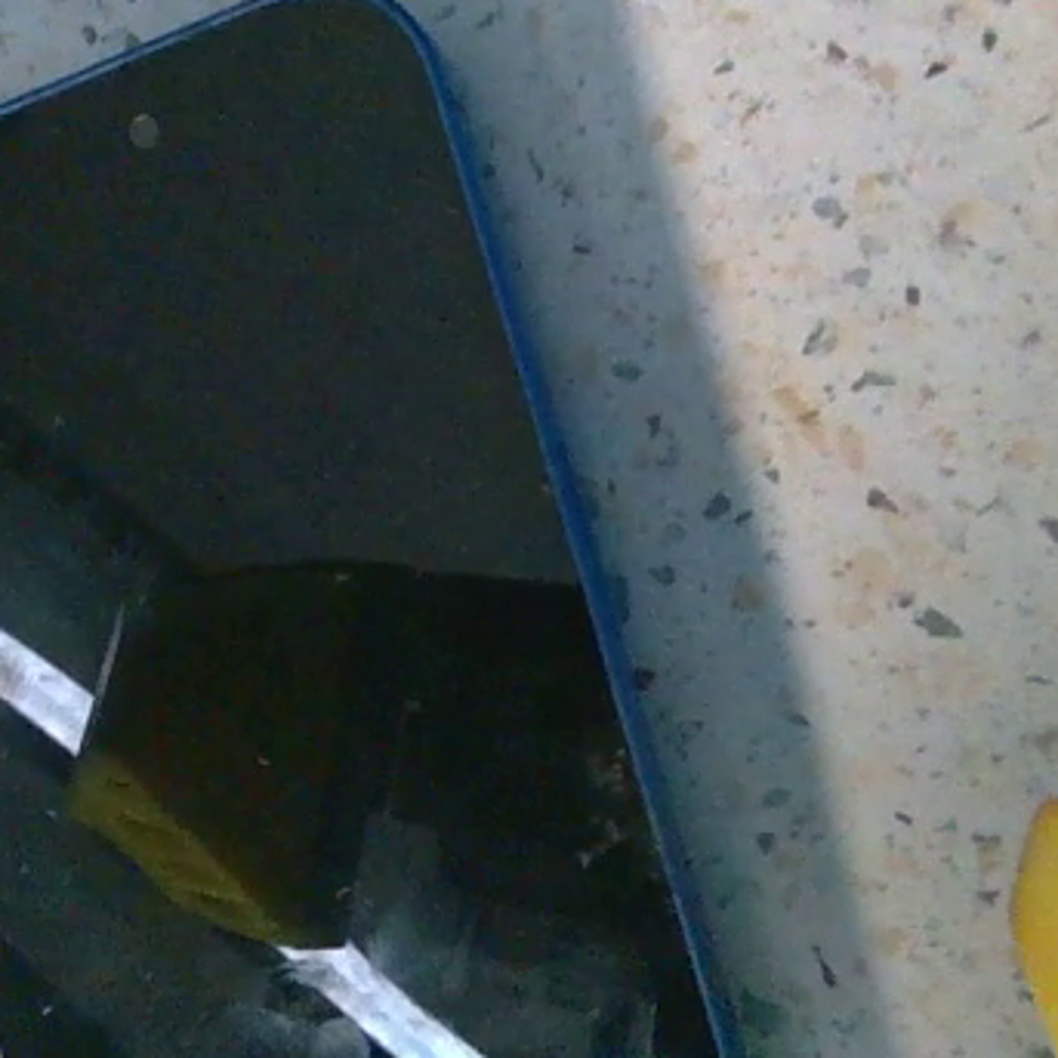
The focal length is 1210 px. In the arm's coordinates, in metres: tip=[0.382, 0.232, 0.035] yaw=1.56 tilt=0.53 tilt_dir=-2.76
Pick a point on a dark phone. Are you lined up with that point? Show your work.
Dark phone: at (269, 593)
Spot straight below the gripper: (451, 800)
Error right in the picture ≈ -0.017 m
Error up in the picture ≈ 0.019 m
Picture right, in the arm's axes = (cos(yaw), sin(yaw)) = (cos(1.56), sin(1.56)) = (0.011, 1.000)
Picture up, in the arm's axes = (-sin(yaw), cos(yaw)) = (-1.000, 0.011)
Move = error right × picture right + error up × picture up = -0.017 × (0.011, 1.000) + 0.019 × (-1.000, 0.011) = (-0.019, -0.017) m
Target = tip + move = (0.382, 0.232) + (-0.019, -0.017) = (0.363, 0.215) m
Length of the move = √((-0.019)² + (-0.017)²) = 0.025 m
Lined up (within 0.02 m)? 0.025 ≥ 0.02, so no
